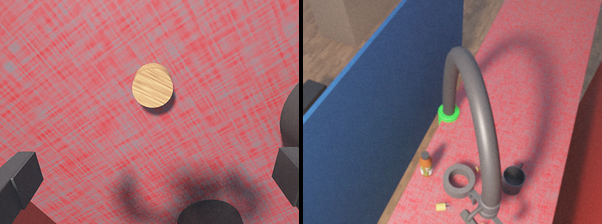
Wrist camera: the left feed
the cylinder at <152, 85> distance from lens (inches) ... 7.3
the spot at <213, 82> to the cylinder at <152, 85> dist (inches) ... 2.4
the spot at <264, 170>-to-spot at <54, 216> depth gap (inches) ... 1.5
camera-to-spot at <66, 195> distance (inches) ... 10.6
